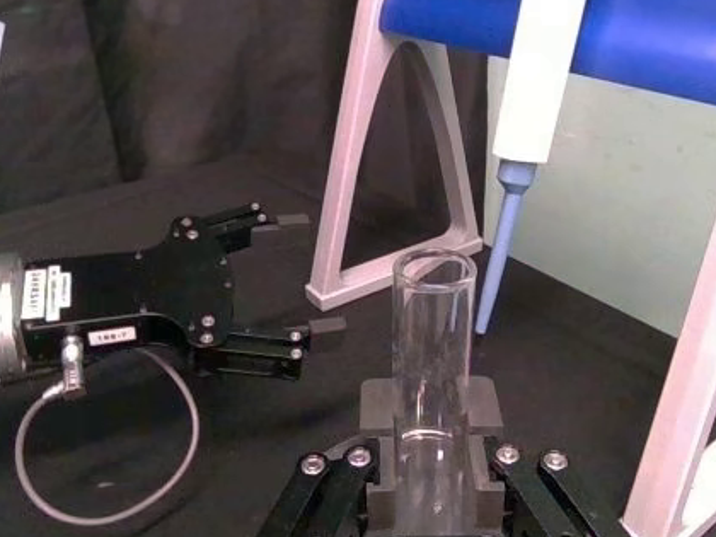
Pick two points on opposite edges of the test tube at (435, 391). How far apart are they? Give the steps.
Actual size ≈ 1.5 cm
Endpoints: (396, 391), (465, 392)
Apparent size = √((465 - 396)² + (392 - 391)²) = 69 px
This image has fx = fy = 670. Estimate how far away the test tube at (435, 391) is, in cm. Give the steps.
Depth = focal length × actual size / apparent size = 670 × 1.5 / 69 = 14.6 cm
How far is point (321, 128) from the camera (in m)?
0.863
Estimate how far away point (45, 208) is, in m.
0.686
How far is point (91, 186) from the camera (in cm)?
72.0
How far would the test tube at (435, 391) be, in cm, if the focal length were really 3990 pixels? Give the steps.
Depth = focal length × actual size / apparent size = 3990 × 1.5 / 69 = 86.7 cm
